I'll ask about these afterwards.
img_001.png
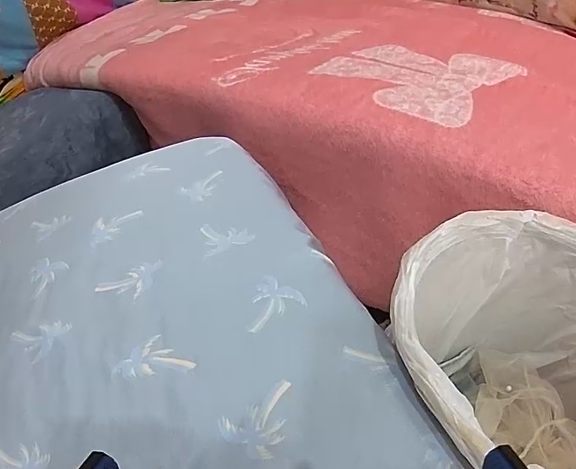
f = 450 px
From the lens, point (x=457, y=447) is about 0.214m away.
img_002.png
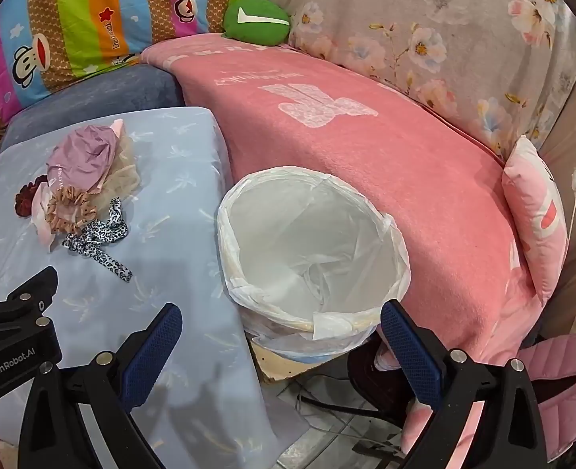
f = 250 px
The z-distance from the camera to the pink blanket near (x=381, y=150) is 0.441m.
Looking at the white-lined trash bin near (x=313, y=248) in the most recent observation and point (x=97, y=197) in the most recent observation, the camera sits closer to point (x=97, y=197) in the most recent observation.
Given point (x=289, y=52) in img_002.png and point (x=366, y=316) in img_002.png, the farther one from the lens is point (x=289, y=52) in img_002.png.
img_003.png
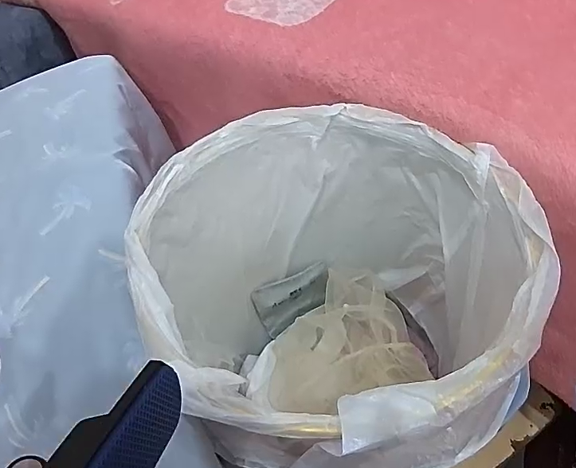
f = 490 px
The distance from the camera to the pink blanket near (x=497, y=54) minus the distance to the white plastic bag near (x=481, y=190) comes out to 0.054m.
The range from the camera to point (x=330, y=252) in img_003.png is 0.455m.
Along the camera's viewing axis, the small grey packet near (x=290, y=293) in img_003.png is 0.463m out.
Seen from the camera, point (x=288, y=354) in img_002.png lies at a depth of 0.278m.
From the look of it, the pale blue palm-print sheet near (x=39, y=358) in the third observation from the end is 0.292m from the camera.
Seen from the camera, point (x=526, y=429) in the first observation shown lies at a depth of 0.339m.
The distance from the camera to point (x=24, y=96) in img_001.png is 0.905m.
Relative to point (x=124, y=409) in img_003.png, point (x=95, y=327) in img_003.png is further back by 0.185m.
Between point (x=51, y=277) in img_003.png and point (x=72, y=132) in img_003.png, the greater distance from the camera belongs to point (x=72, y=132) in img_003.png.
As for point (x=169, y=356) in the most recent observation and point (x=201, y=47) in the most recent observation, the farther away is point (x=201, y=47) in the most recent observation.
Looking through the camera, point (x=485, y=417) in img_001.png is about 0.379m away.
